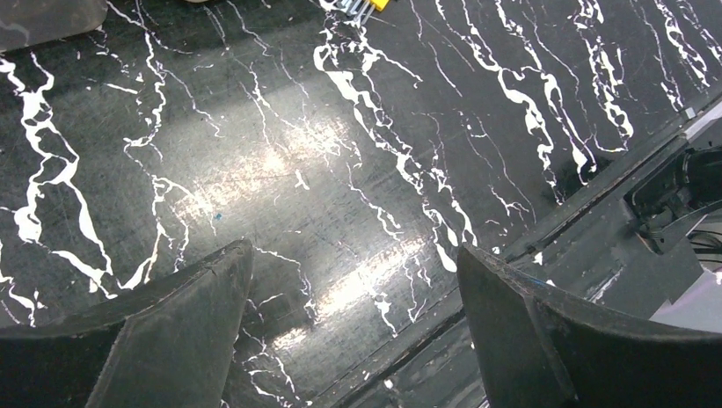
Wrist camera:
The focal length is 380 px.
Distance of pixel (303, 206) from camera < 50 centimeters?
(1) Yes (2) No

1

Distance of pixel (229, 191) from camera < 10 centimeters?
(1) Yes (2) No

2

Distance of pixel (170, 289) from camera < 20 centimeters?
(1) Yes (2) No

1

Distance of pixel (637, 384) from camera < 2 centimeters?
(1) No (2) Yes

1

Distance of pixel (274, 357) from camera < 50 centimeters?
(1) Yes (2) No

1

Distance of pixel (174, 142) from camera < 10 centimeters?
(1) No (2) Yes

1

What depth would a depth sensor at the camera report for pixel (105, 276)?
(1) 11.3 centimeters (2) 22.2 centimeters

2

